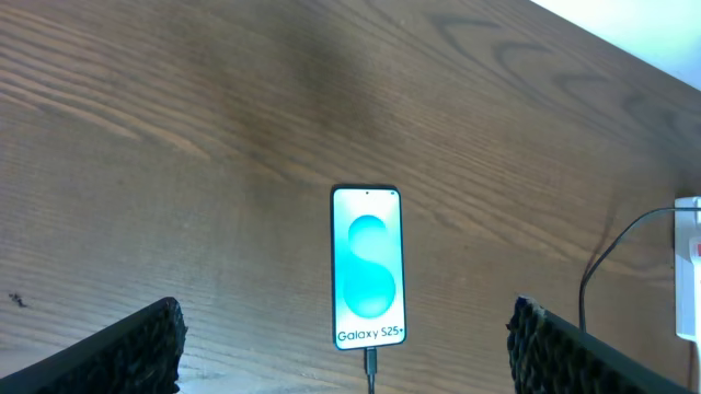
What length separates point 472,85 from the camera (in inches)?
17.44

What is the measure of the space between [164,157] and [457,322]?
1.109 feet

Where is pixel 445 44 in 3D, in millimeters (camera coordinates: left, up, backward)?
(-113, 190, -438)

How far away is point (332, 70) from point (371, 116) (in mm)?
65

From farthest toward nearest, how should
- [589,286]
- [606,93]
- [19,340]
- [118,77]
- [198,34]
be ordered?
[606,93]
[589,286]
[198,34]
[118,77]
[19,340]

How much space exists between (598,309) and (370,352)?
318mm

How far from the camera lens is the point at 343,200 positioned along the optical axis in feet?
1.18

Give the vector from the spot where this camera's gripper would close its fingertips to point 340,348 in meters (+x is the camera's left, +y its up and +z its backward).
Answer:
(0.012, -0.111, -0.244)

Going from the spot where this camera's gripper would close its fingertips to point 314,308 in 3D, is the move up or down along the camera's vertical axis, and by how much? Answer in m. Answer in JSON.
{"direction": "down", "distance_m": 0.072}

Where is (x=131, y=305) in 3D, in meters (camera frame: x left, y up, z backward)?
(0.184, -0.090, -0.293)

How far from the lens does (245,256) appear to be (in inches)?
12.88

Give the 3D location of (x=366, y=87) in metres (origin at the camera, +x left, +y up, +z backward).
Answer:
(-0.014, 0.122, -0.394)

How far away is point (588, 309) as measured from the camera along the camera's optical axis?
0.45 meters

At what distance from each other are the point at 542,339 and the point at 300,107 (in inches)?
12.70

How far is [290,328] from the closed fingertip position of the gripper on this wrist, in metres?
0.26

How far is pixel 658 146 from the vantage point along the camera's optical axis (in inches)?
21.51

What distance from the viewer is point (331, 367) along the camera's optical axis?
338 millimetres

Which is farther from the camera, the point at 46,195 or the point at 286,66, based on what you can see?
the point at 286,66

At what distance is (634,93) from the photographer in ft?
1.79

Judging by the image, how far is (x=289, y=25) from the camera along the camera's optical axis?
1.229 feet

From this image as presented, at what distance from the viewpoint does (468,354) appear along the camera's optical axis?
386 millimetres

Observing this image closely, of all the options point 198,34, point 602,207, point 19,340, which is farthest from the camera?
point 602,207

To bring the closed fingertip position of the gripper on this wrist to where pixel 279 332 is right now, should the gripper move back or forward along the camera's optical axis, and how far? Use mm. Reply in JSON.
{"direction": "forward", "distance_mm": 232}

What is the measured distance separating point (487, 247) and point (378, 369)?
0.604 ft

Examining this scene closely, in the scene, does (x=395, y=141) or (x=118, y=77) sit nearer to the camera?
(x=118, y=77)

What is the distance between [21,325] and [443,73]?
467mm

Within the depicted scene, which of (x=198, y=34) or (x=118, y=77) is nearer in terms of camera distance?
(x=118, y=77)
